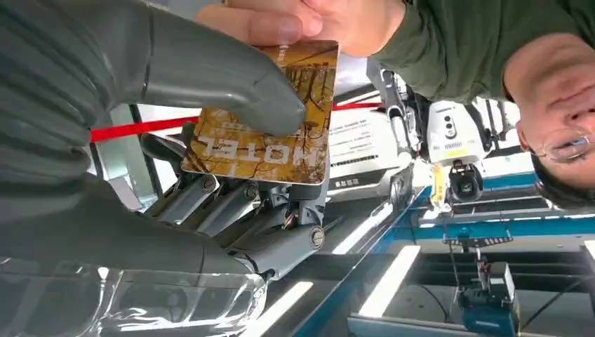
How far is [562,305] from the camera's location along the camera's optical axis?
8.234 ft

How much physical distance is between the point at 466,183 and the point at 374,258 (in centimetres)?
218.3

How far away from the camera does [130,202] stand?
4.680 feet

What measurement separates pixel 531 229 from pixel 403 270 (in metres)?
1.615

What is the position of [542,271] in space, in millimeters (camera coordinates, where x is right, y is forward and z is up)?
(2225, 2723, -910)

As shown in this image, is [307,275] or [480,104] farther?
[307,275]

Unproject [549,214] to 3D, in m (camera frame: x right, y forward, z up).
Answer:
(2.874, 3.427, -0.495)

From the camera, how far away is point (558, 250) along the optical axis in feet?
9.745

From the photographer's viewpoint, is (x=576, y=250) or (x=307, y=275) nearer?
(x=576, y=250)

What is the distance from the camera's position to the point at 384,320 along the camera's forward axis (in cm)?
231.9

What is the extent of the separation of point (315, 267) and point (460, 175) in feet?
8.745

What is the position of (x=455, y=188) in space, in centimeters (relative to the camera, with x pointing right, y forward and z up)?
(97.2, 186.4, -10.7)

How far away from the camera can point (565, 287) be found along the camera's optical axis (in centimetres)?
249.7

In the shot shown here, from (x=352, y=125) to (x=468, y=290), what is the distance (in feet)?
18.819

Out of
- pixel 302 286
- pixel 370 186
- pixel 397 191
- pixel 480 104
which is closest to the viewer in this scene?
pixel 480 104

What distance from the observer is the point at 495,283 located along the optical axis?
5.617 ft

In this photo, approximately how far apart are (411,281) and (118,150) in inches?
156.65

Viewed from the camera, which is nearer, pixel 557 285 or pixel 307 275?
pixel 557 285

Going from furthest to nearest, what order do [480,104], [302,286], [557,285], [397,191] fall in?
1. [397,191]
2. [302,286]
3. [557,285]
4. [480,104]

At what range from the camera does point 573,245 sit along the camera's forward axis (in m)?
2.970

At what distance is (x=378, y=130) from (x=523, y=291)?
4.818 m

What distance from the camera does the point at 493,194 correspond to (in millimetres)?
4827

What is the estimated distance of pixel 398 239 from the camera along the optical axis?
14.140 feet
